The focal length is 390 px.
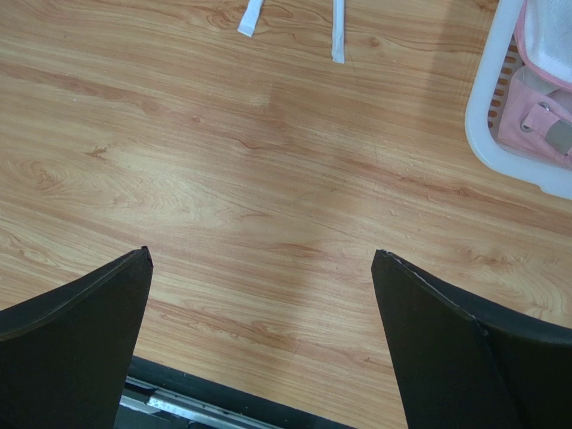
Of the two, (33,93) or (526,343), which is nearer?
(526,343)

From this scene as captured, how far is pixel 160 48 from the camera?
0.37 metres

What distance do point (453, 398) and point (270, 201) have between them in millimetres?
301

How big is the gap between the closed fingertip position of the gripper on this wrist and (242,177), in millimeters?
239

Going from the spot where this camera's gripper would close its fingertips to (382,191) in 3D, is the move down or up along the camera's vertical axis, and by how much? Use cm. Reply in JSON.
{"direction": "up", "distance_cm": 3.8}

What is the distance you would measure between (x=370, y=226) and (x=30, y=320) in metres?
0.33

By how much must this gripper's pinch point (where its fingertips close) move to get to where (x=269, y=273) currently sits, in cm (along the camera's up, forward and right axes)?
(-4.3, 23.8, -0.8)

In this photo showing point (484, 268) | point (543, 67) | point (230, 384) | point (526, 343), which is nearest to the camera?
point (526, 343)

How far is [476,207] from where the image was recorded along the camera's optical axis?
366 mm

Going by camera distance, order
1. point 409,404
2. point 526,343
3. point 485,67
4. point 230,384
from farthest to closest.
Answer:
point 230,384
point 485,67
point 409,404
point 526,343

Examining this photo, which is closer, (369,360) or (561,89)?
(561,89)

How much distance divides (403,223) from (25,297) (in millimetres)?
414

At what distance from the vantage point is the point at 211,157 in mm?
380

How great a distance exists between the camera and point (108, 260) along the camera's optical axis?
40.0 centimetres

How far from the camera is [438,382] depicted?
0.10m

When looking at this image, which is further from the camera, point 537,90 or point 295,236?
point 295,236

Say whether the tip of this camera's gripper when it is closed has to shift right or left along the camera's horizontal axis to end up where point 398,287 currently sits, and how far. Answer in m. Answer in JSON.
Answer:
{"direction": "right", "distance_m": 0.045}

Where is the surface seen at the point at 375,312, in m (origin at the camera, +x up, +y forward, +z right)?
(-0.096, 0.383, 0.087)

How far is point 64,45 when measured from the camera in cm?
38.0

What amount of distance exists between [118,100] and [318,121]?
204 mm

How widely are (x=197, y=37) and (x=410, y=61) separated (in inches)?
8.01

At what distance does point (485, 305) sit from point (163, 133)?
0.35 metres

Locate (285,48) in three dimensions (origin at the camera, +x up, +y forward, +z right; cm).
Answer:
(15.7, 36.4, -0.1)

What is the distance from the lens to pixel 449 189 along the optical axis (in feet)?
1.20

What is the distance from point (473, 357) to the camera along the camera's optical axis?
80 mm

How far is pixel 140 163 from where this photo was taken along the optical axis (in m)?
0.39

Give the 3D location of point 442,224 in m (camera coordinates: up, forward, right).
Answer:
(-0.009, 0.370, 0.146)
